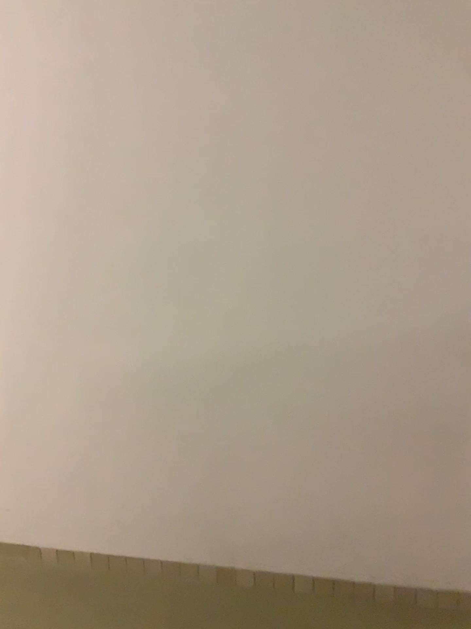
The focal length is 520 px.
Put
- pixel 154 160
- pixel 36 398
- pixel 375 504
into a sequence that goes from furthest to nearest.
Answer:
pixel 36 398, pixel 375 504, pixel 154 160

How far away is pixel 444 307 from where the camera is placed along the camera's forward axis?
168 centimetres

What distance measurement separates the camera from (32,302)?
1961mm

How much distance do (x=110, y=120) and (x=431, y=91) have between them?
40.2 inches

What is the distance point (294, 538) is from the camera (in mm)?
1960

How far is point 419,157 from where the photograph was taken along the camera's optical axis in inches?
63.2

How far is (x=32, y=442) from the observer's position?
82.6 inches

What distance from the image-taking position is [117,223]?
1831mm

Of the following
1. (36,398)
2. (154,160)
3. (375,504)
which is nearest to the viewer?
(154,160)

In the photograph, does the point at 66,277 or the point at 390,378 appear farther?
the point at 66,277

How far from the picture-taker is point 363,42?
1580 millimetres

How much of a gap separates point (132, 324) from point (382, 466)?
103 cm

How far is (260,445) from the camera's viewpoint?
6.28 feet

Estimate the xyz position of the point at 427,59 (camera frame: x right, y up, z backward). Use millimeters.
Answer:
(568, 733, -1549)

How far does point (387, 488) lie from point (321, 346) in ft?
1.88

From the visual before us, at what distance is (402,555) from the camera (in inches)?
74.6

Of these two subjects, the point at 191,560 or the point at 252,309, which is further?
the point at 191,560

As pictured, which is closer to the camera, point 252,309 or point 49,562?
point 252,309

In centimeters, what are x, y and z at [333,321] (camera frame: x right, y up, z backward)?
(33, -5, -177)

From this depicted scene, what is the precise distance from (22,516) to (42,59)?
1.77 m

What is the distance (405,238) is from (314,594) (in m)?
1.35

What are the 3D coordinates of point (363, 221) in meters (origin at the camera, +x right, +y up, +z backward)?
(0.41, 0.28, -1.68)

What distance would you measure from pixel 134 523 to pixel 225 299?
99 centimetres
